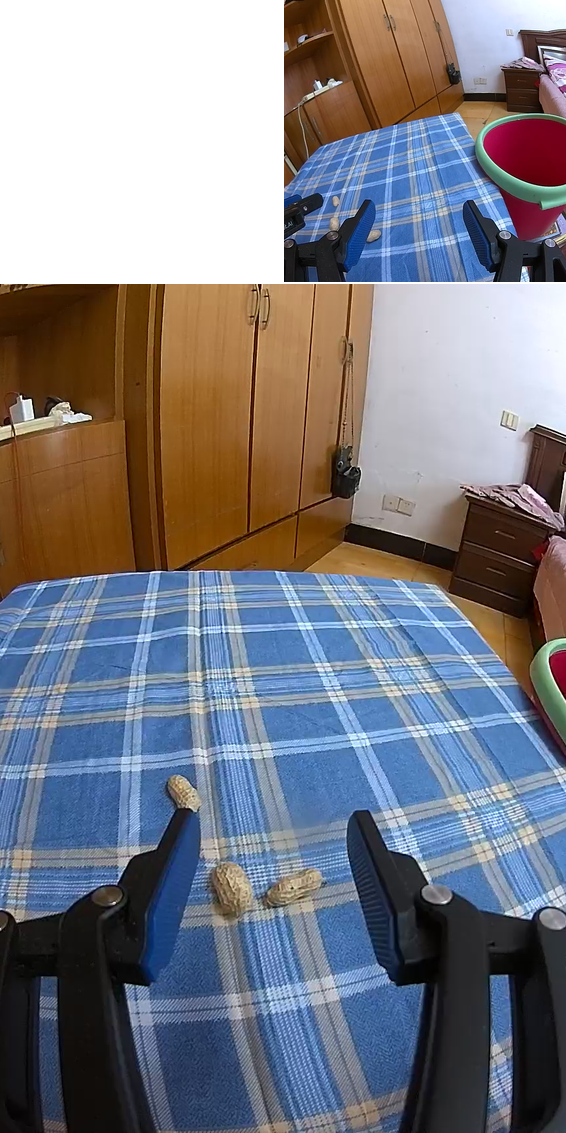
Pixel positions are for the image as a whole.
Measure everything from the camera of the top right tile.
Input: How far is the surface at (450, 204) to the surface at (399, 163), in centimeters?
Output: 16.2 cm
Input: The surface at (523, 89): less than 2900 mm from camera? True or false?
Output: true
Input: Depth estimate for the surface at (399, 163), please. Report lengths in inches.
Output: 13.7 in
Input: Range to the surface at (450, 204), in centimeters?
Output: 22.3 cm
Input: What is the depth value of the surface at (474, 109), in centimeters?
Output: 199.6 cm
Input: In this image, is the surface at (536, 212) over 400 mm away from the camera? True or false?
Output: false
